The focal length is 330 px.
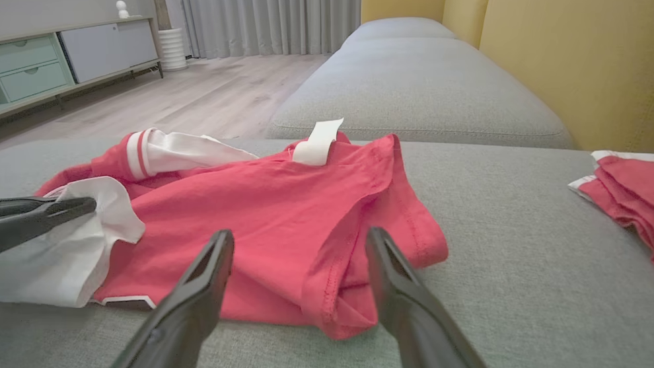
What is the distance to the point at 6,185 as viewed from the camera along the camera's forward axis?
33.7 cm

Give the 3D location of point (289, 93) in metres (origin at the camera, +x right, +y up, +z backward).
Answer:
(-0.248, 0.589, -2.172)

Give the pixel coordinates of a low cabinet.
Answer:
(24, 60)

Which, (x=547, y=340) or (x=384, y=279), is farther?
(x=547, y=340)

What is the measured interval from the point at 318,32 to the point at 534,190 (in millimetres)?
3576

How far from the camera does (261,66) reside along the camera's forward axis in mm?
3062

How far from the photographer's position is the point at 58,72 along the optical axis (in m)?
1.88

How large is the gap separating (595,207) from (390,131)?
0.35 metres

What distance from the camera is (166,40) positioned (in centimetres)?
295.4

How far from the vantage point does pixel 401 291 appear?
8.1 centimetres

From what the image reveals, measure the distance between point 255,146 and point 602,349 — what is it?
1.212 feet

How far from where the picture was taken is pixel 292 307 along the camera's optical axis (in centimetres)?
17.8

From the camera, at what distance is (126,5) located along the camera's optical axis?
2.77m

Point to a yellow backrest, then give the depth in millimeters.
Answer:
(599, 34), 582 millimeters

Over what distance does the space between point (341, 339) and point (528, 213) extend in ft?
0.62

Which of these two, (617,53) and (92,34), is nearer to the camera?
(617,53)

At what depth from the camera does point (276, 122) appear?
0.64m

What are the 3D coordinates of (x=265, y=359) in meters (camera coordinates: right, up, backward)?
(-0.032, -0.092, -0.161)
